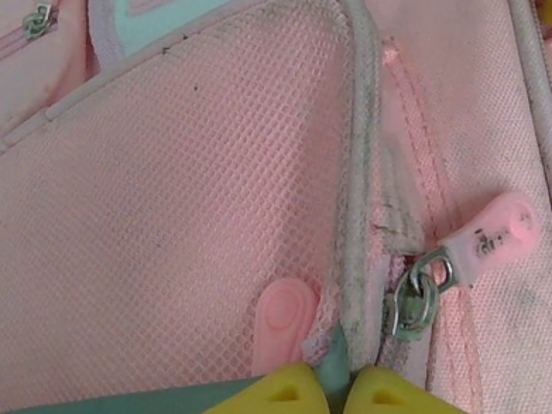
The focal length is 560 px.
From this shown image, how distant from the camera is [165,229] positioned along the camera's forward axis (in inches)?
5.53

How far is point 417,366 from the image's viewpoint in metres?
0.112

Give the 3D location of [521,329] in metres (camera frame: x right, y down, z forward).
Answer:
(0.055, 0.028, 0.120)

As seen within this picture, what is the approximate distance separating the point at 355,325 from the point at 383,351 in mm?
12

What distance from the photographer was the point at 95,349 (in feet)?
0.475

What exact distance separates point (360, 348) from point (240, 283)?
0.135ft

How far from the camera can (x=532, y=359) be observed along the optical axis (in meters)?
0.119

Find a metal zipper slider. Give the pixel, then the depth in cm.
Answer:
(412, 304), 10.7 cm

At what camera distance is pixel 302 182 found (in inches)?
4.83

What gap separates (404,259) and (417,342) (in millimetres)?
17

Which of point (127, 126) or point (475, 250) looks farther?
point (127, 126)

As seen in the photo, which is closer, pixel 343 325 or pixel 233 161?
pixel 343 325

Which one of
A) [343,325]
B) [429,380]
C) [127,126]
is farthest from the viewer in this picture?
[127,126]

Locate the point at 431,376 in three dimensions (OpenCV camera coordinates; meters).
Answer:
(0.033, 0.036, 0.116)

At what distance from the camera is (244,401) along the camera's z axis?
0.263 ft

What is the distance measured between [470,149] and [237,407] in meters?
0.080

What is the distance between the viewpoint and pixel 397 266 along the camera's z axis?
0.108 m

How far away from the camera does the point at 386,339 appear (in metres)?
0.103
